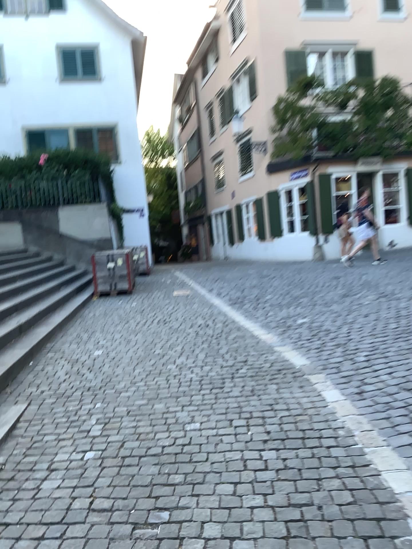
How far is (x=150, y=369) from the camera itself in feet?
14.0

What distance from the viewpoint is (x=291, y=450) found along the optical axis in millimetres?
2596

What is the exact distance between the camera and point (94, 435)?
2.95 meters

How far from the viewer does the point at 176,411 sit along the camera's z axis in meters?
3.24

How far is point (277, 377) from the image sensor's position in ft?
12.5

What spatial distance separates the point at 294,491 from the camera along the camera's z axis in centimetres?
222

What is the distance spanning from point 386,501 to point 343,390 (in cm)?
137

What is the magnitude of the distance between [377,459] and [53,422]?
2119mm

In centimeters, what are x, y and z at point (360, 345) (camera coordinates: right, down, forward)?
(149, 74, 440)

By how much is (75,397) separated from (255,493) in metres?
1.93

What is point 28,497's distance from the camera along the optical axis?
232 centimetres

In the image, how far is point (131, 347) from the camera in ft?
16.3

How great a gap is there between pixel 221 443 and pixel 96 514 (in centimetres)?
84

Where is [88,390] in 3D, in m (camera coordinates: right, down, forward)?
(-0.97, 1.01, 3.80)

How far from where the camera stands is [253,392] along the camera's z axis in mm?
3521

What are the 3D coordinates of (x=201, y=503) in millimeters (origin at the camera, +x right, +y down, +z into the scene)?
(-16, 1116, 2172)
